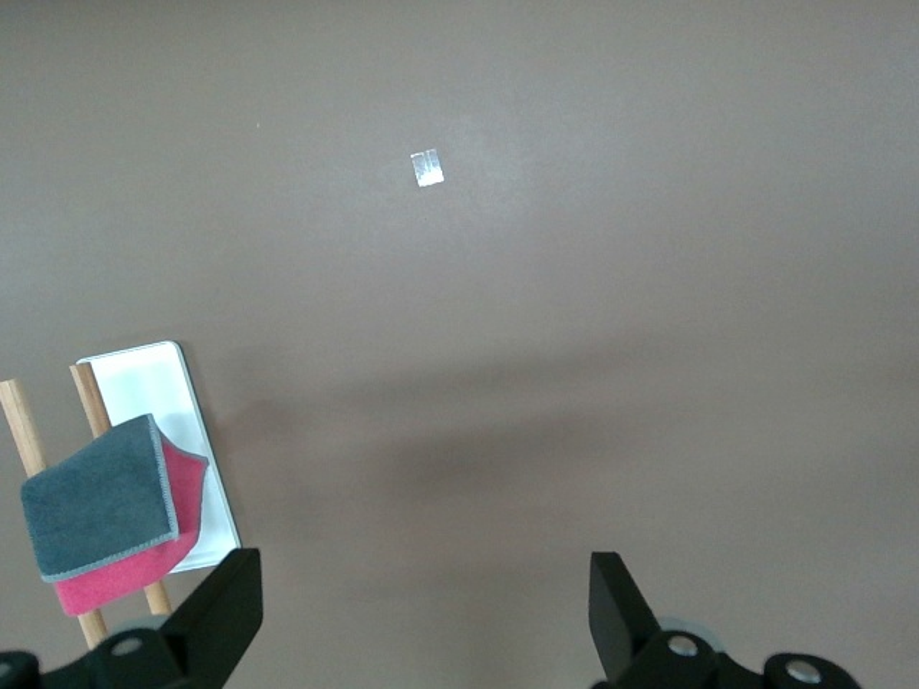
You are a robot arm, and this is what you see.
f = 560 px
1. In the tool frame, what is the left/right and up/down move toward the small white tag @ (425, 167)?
left 1 in, then up 8 in
